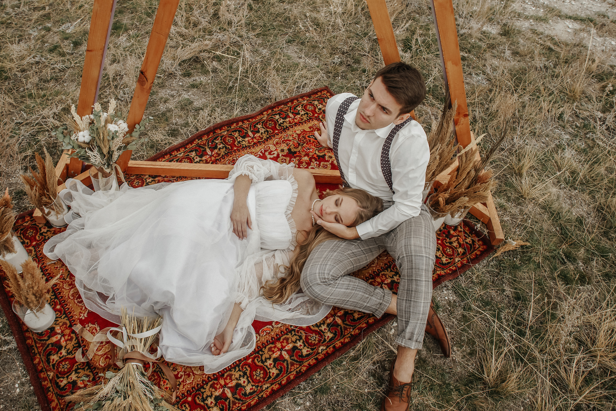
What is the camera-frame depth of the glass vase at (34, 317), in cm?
160.3
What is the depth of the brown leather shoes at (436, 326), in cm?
165.0
